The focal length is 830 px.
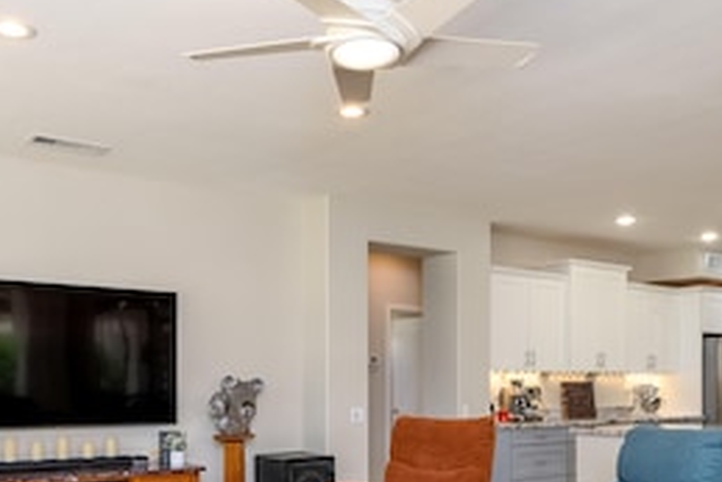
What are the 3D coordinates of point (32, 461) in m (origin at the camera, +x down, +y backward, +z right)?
(1.36, -4.94, -2.03)

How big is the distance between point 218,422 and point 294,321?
100 centimetres

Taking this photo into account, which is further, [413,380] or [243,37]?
[413,380]

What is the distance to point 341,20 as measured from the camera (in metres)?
2.63

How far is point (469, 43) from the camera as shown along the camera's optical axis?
280 cm

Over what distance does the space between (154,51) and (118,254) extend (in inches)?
89.5

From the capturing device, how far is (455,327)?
22.5 ft

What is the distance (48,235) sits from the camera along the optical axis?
535cm

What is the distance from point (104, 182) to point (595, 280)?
4.86 meters

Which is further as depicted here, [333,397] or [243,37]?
[333,397]

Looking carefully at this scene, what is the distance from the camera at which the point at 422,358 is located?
23.6 ft

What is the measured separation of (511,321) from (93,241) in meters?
3.81

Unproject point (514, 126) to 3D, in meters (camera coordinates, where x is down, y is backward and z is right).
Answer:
(-0.59, -4.70, 0.83)

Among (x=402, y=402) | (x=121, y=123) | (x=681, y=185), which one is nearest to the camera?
(x=121, y=123)

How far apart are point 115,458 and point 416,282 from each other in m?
3.26

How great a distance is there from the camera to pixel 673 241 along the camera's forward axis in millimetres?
8448

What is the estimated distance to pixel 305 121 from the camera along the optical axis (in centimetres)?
458

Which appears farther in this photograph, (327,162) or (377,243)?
(377,243)

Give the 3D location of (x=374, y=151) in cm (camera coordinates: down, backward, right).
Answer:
(-51, -517, 8)

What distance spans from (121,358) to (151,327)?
11.7 inches

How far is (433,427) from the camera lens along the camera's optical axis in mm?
4718

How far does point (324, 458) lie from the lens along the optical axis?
18.8ft

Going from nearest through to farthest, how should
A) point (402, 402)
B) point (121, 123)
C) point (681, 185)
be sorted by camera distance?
point (121, 123), point (681, 185), point (402, 402)
